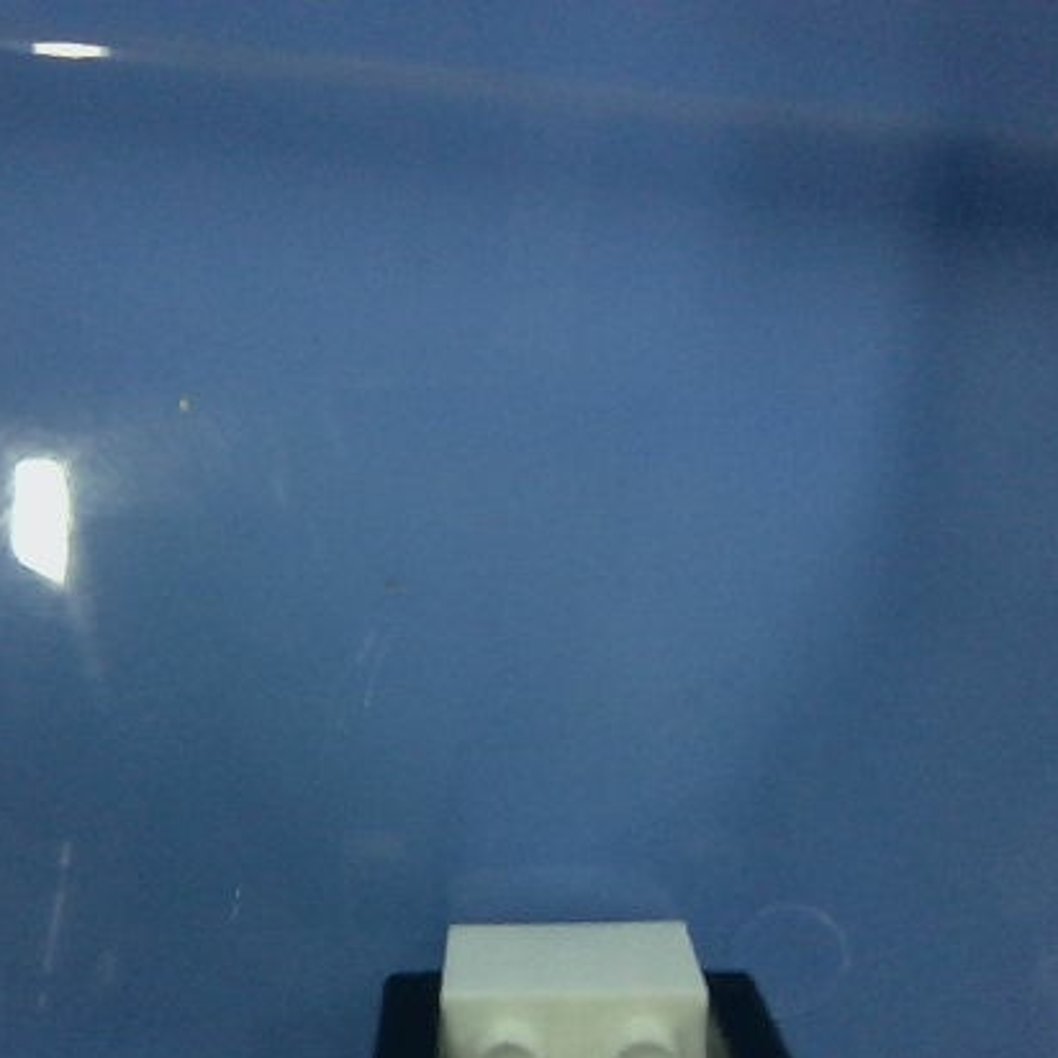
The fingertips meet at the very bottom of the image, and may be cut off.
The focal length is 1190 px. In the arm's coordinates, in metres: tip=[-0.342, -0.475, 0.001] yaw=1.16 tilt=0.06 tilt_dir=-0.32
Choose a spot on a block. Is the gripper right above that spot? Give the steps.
Block: at (573, 1025)
Where the gripper would land: (566, 1046)
Offset right in the picture ≈ -0.001 m
Offset up in the picture ≈ 0.013 m
Picture right, in the arm's axes = (cos(yaw), sin(yaw)) = (cos(1.16), sin(1.16)) = (0.399, 0.917)
Picture up, in the arm's axes = (-sin(yaw), cos(yaw)) = (-0.917, 0.399)
Move = offset right * picture right + offset up * picture up = -0.001 * (0.399, 0.917) + 0.013 * (-0.917, 0.399) = (-0.012, 0.004) m
New position = tip + move = (-0.342, -0.475) + (-0.012, 0.004) = (-0.354, -0.471) m
Length of the move = sqrt((-0.012)^2 + 0.004^2) = 0.013 m
Lined up (within 0.02 m)? 0.013 < 0.02, so yes
